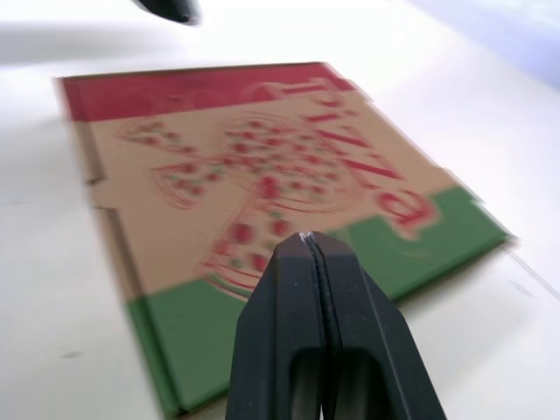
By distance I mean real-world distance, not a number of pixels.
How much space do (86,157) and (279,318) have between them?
0.159 m

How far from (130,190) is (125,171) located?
14mm

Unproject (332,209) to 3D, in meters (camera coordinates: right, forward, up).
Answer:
(0.027, 0.186, 0.001)

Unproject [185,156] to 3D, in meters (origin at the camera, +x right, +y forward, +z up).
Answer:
(-0.052, 0.187, 0.030)

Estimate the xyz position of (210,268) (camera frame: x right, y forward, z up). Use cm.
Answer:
(-3.0, 14.5, -2.4)

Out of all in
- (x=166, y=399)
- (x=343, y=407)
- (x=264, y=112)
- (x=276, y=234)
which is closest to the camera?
(x=343, y=407)

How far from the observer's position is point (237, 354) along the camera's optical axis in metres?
0.060

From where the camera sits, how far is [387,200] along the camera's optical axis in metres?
0.201

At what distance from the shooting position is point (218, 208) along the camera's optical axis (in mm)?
168

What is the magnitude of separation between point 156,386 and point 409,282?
120mm

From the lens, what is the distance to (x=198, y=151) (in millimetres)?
191

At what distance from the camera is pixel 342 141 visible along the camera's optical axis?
23.3 cm

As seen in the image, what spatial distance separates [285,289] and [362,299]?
1.5cm

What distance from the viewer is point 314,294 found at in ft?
0.214

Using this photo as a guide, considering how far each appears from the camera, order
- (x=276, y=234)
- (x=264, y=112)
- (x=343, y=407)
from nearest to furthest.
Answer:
(x=343, y=407)
(x=276, y=234)
(x=264, y=112)

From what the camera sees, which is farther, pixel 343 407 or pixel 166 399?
pixel 166 399

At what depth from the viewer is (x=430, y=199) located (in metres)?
0.211

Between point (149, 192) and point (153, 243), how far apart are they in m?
0.031

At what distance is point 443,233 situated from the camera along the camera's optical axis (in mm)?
194

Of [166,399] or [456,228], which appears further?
[456,228]

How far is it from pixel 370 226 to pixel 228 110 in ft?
0.384

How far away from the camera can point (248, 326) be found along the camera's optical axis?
0.211 ft

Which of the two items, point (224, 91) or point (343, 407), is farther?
point (224, 91)
